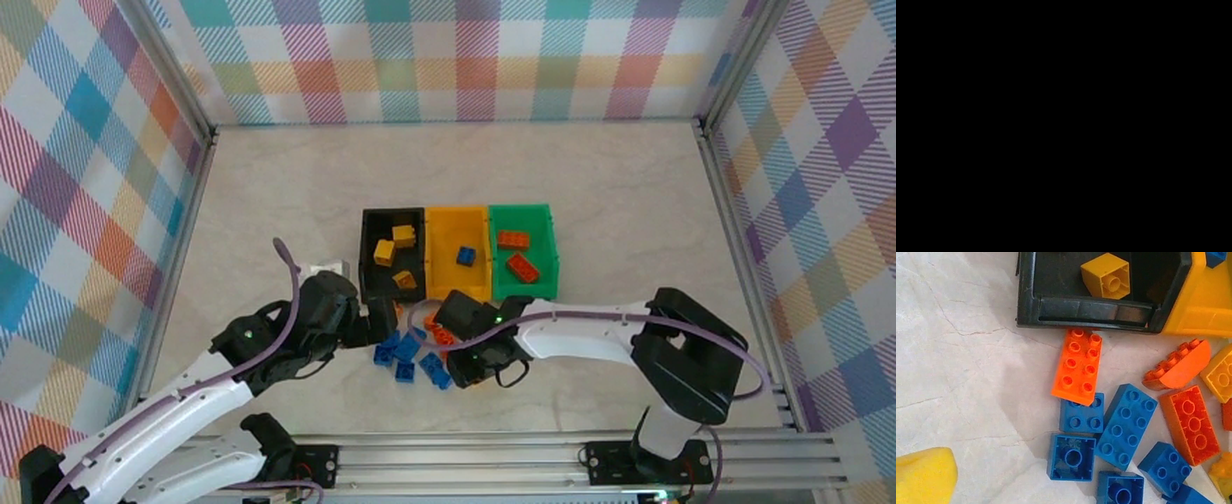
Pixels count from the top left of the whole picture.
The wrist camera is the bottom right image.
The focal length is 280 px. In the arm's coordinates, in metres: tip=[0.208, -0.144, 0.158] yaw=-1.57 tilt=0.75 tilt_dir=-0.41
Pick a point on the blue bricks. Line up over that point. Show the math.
Blue bricks: pixel (1126, 422)
Where the gripper would land: (1033, 436)
Error right in the picture: about 0.072 m
Error up in the picture: about 0.011 m
Picture right, in the arm's axes = (cos(yaw), sin(yaw)) = (cos(-1.57), sin(-1.57)) = (0.001, -1.000)
Picture up, in the arm's axes = (-sin(yaw), cos(yaw)) = (1.000, 0.001)
Move = error right * picture right + error up * picture up = 0.072 * (0.001, -1.000) + 0.011 * (1.000, 0.001) = (0.011, -0.072) m
Goal = tip + move = (0.208, -0.144) + (0.011, -0.072) = (0.219, -0.216) m
Distance to move = sqrt(0.011^2 + (-0.072)^2) = 0.073 m
Lined up already (within 0.02 m)? 0.073 >= 0.02, so no
